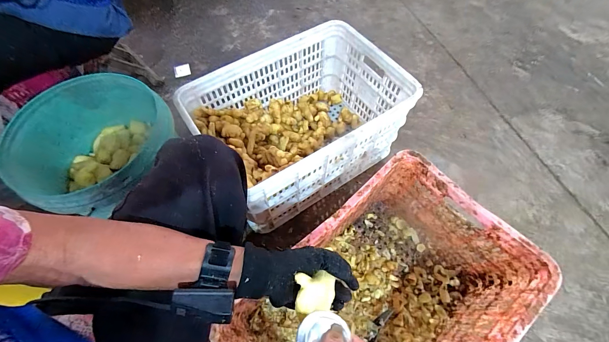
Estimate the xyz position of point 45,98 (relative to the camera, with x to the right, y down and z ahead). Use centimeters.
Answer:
(-53.1, -14.8, 56.4)

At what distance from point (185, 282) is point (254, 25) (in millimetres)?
1175

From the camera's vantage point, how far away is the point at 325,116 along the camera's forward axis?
925mm

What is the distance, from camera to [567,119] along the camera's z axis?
0.955m

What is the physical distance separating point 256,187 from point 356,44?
1.683 feet

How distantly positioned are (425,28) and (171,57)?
108.1 cm

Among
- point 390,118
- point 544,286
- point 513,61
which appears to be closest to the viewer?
point 544,286

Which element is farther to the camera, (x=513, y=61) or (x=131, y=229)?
(x=513, y=61)

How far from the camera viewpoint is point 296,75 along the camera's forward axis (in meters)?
0.860

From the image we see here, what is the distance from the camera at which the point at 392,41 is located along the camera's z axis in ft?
3.753

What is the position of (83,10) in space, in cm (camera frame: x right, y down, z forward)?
(-54.6, -39.6, 67.8)

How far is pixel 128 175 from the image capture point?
511mm

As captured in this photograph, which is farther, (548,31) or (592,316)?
(548,31)

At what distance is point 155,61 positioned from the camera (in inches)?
44.48

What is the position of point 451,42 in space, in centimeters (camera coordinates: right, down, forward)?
(61.8, -54.3, 115.5)

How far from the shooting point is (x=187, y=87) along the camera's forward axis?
2.222 ft

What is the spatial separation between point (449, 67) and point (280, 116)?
2.384ft

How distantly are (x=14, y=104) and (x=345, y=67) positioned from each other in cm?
104.6

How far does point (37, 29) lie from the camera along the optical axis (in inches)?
25.01

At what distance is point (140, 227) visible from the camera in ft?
1.097

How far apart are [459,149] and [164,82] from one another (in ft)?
3.550

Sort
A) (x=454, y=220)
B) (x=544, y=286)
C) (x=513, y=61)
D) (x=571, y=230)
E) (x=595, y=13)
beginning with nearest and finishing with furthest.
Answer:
(x=544, y=286), (x=454, y=220), (x=571, y=230), (x=513, y=61), (x=595, y=13)

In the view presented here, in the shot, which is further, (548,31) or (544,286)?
(548,31)
